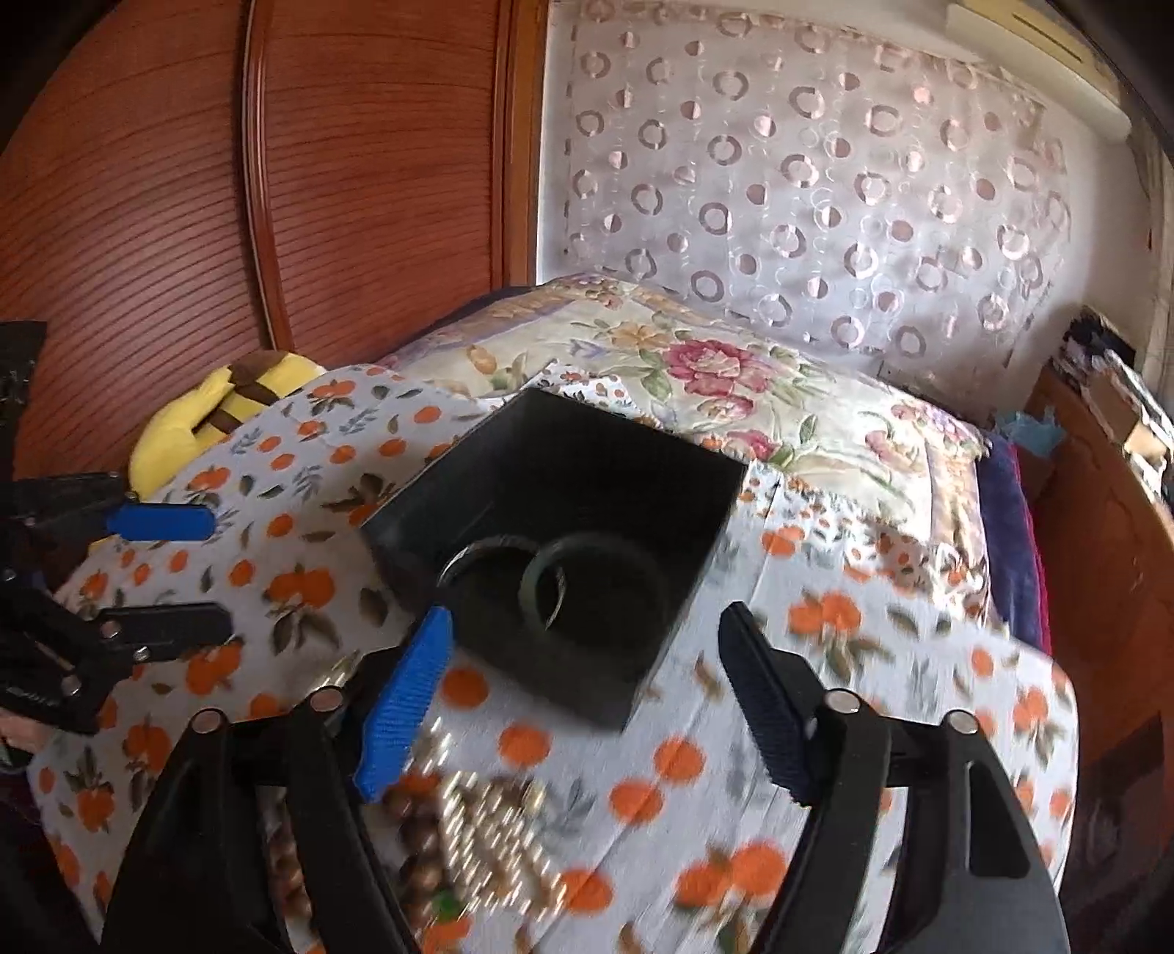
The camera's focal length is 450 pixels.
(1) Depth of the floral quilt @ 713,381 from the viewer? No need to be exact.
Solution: 95 cm
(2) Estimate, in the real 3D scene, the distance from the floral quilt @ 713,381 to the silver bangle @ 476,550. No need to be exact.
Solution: 86 cm
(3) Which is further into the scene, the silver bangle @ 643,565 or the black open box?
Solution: the black open box
